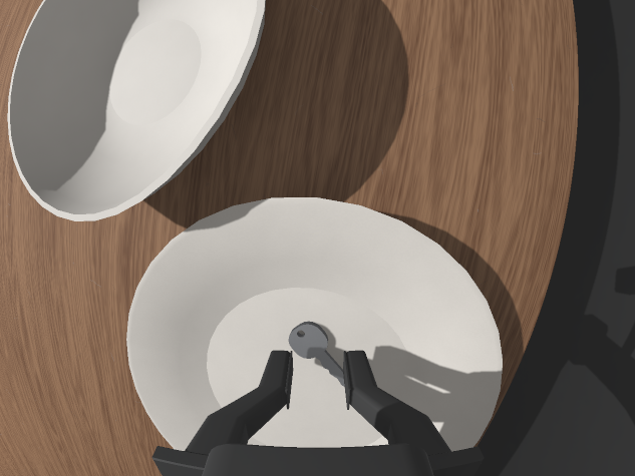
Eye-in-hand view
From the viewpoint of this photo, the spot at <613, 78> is 30.0 cm away.
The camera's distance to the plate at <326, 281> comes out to 14.8 cm.
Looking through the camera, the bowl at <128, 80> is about 14.7 cm away.
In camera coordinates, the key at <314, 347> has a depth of 15.2 cm.
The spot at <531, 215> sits 13.7 cm from the camera.
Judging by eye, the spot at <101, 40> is 13.9 cm from the camera.
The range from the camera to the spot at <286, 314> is 15.5 cm.
